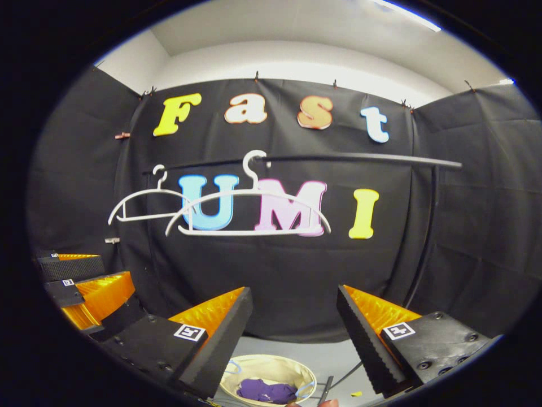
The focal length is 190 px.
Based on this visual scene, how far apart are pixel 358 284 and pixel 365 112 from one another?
1.200 meters

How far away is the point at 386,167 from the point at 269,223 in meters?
0.764

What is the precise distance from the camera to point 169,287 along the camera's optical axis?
0.892 metres

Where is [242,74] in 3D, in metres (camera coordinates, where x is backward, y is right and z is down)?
(-0.912, -0.227, -0.970)

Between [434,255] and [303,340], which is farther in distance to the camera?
[303,340]

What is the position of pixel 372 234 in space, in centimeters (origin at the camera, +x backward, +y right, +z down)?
(-89.3, 57.3, 19.8)

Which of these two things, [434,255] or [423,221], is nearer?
[434,255]

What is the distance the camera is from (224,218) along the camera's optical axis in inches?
34.46

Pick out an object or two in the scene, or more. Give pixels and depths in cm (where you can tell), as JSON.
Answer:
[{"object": "purple garment", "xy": [265, 390]}, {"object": "round cream laundry hamper", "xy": [281, 367]}, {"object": "black rail", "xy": [413, 160], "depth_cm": 24.1}]

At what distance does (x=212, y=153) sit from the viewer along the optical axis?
0.892 m

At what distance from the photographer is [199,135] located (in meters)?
0.887

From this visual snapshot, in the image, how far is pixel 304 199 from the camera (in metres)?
0.888

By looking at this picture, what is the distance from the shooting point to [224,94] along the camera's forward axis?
883mm

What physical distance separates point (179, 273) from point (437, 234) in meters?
1.543

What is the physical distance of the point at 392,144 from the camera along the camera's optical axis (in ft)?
2.889

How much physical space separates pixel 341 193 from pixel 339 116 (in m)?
0.512

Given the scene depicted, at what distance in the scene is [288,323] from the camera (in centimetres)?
91.5
